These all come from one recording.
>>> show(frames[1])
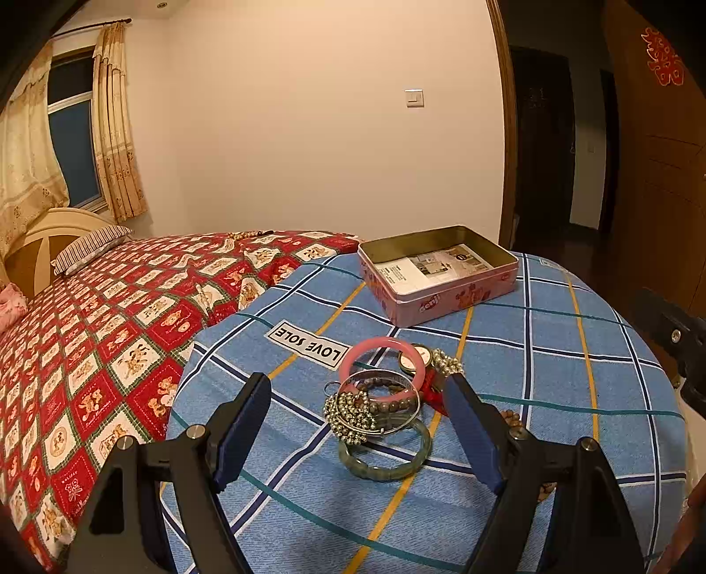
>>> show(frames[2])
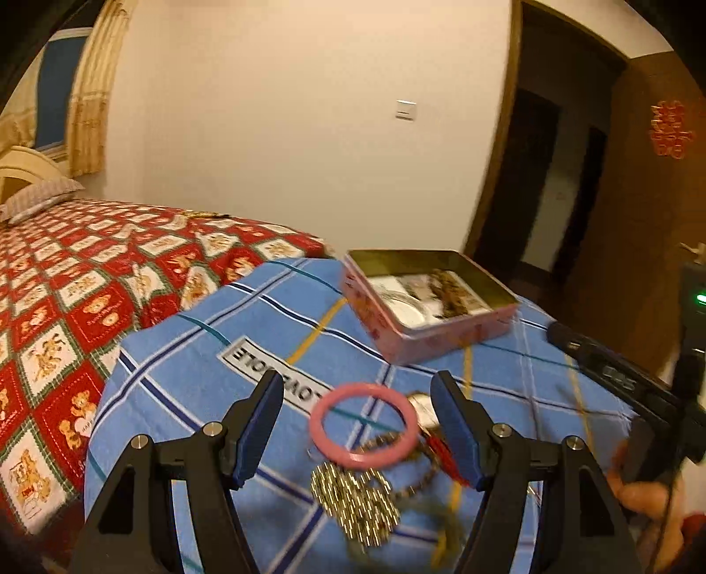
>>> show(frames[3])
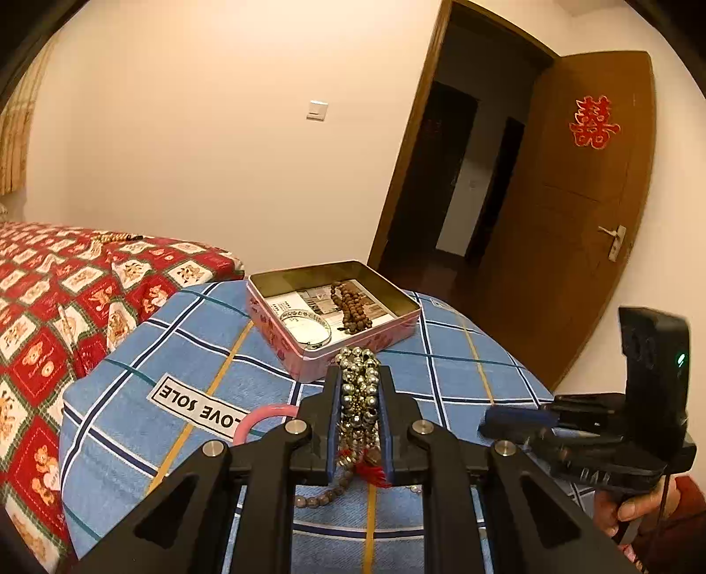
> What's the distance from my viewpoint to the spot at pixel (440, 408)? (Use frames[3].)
27.8 centimeters
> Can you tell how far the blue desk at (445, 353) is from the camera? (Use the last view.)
36.7 centimeters
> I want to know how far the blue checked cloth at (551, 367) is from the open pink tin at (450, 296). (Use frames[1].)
14.6 centimeters
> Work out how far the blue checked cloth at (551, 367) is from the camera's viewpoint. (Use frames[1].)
22.5 centimeters
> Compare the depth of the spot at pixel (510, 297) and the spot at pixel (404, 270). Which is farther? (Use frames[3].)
The spot at pixel (404, 270)
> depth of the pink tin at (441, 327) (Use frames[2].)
24.2 centimeters
